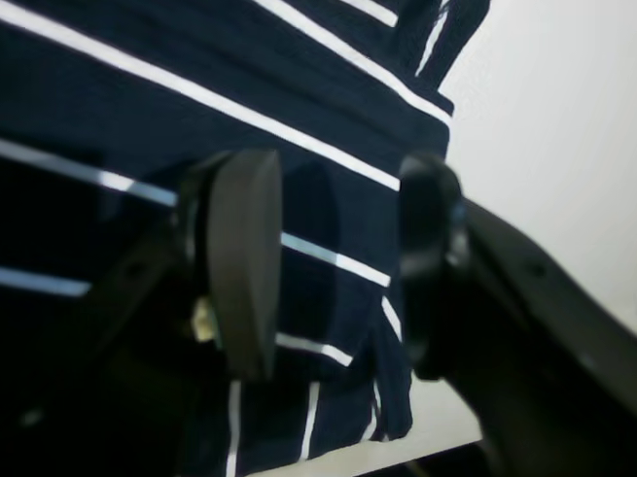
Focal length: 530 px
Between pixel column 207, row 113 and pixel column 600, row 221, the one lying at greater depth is pixel column 600, row 221.
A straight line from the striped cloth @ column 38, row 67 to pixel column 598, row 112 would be 22.4 centimeters long.
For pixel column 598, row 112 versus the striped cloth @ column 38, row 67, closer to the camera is the striped cloth @ column 38, row 67.
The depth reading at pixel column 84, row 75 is 13.7 centimeters.
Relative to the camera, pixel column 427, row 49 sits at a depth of 18.2 centimeters.
